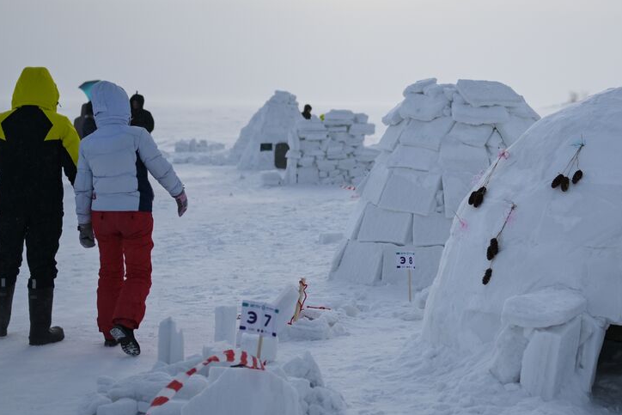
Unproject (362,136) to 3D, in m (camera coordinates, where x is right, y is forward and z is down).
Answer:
(1.21, 19.39, -1.66)

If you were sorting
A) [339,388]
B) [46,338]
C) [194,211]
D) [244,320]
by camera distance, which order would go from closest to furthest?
1. [244,320]
2. [339,388]
3. [46,338]
4. [194,211]

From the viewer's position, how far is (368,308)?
7.64 metres

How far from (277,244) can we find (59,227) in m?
5.27

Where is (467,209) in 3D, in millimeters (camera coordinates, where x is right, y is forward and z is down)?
(1090, 5682, 12)

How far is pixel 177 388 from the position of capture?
13.4ft

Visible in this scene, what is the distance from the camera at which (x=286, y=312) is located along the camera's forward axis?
4.85 metres

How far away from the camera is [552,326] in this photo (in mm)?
4455

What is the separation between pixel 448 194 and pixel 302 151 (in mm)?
10440

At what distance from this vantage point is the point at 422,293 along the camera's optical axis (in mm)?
7588

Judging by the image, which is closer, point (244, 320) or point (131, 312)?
point (244, 320)

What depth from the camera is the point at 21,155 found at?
5967mm

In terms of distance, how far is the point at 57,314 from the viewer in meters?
7.34

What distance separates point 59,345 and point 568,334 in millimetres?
3597

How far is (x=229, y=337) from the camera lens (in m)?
5.85

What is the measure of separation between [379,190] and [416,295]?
147 centimetres

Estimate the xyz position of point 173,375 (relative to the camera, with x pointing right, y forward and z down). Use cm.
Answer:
(-79, 496, 98)

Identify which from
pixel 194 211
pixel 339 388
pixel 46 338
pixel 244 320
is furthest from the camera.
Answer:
pixel 194 211

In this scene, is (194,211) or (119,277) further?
(194,211)

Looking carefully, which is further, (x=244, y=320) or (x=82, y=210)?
(x=82, y=210)

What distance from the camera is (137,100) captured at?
30.0 feet

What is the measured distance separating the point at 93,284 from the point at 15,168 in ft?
9.55

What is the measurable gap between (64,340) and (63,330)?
256 millimetres
